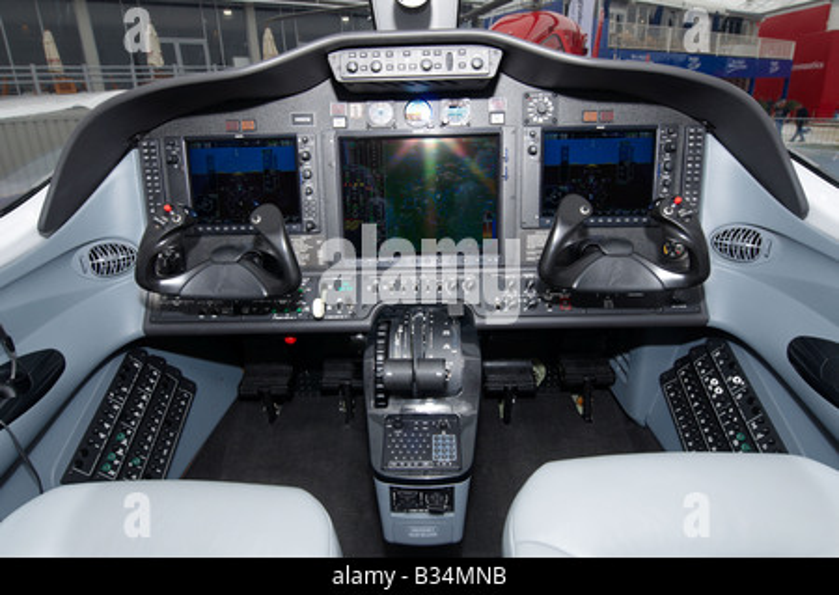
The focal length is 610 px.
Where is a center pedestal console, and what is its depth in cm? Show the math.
Location: (422, 420)
Endpoints: (422, 543), (424, 306)
Span in the image = sqrt((424 - 422)^2 + (543 - 306)^2) = 237 px
Real span: about 44.4 cm
Depth = focal length * real span / span in the image = 610 * 44.4 / 237 = 114.3 cm
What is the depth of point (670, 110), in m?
1.21
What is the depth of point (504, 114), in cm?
122.8
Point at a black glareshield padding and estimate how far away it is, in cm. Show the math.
Location: (519, 64)
Endpoints: (71, 137), (754, 103)
Span in the image = sqrt((754 - 71)^2 + (137 - 103)^2) = 684 px
Real span: about 125.1 cm
Depth = focal length * real span / span in the image = 610 * 125.1 / 684 = 111.6 cm
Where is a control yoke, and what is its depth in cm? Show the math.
Location: (623, 252)
Endpoints: (543, 252), (707, 250)
Span in the image = sqrt((707 - 543)^2 + (252 - 250)^2) = 164 px
Real span: about 29.8 cm
Depth = focal length * real span / span in the image = 610 * 29.8 / 164 = 110.8 cm
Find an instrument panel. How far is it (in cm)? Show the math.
Location: (424, 193)
Endpoints: (150, 198), (698, 187)
Span in the image = sqrt((698 - 150)^2 + (198 - 187)^2) = 548 px
Real span: about 112.2 cm
Depth = focal length * real span / span in the image = 610 * 112.2 / 548 = 124.9 cm
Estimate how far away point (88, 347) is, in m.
1.17
